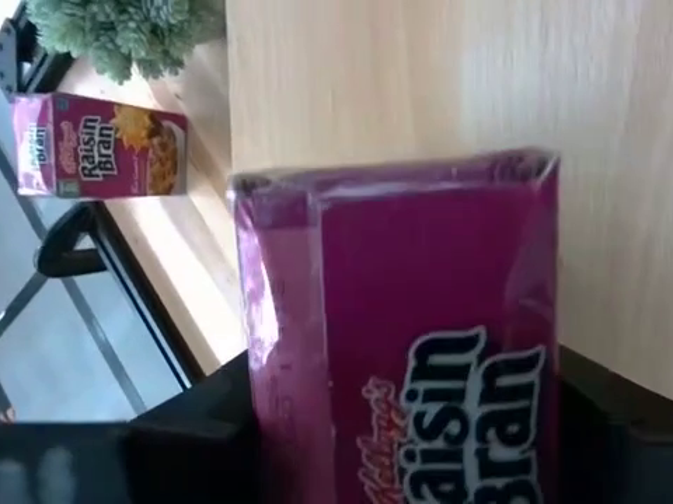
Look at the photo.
hey which is further back, point column 173, row 192 or point column 55, row 353

point column 55, row 353

In this picture, how far from the camera is point column 157, row 156? Use inches.

15.5

I'm wondering how far point column 457, row 79 is from point column 586, row 363. Use inches.

4.7

Can you tell how far point column 457, row 79 is from the camera? Use inches.

6.4

How far apart are point column 55, row 353 and point column 173, row 192 in real space, point to point? Use inches.

76.2

